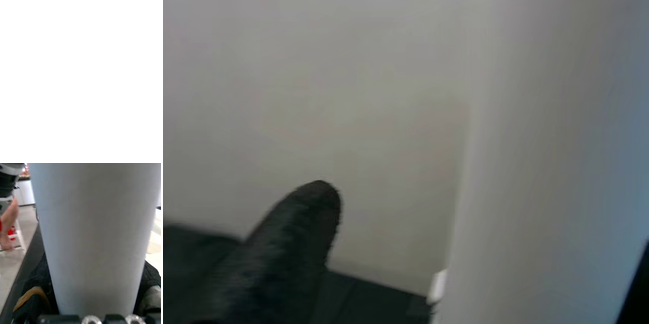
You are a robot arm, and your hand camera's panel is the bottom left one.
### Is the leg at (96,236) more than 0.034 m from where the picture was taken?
yes

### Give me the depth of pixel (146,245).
5.8 cm

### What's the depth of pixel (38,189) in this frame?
4.8 cm

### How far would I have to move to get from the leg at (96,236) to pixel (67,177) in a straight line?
2.1 cm

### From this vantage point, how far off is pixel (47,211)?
5.0 cm

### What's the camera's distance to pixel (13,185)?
19.8 cm

